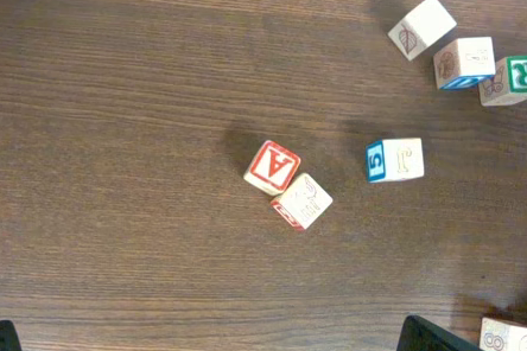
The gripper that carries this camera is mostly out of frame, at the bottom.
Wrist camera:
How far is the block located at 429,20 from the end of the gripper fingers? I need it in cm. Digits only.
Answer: 32.4
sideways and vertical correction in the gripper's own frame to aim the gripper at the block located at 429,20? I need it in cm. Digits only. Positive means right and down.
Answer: [17.2, -7.0]
